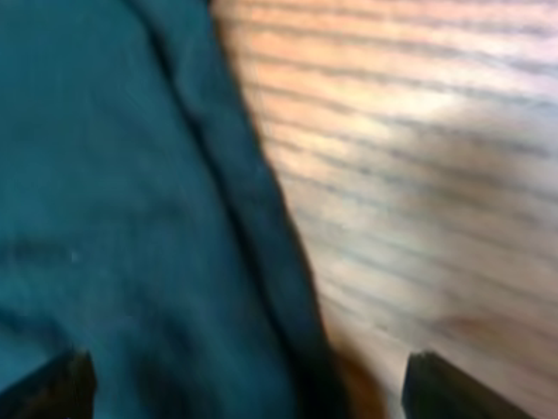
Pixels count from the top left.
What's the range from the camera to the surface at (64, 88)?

Roughly 13.8 cm

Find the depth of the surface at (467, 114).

Roughly 11.6 cm

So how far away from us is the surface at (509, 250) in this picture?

Roughly 11.3 cm

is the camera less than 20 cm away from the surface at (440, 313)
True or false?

True

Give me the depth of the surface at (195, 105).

Roughly 13.0 cm

